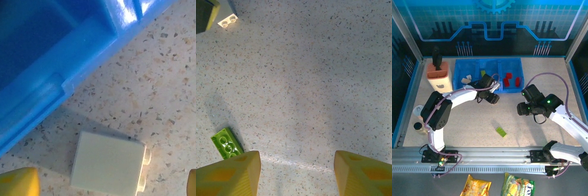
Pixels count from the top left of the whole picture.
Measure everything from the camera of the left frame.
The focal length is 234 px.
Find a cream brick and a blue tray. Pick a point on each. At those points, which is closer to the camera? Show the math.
Cream brick: pixel (108, 164), depth ≈ 13.0 cm
Blue tray: pixel (97, 25), depth ≈ 9.3 cm
Compare the depths: 9.3 < 13.0
Answer: blue tray
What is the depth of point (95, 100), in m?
0.147
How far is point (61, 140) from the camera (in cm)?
14.5
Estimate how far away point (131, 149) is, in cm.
13.1
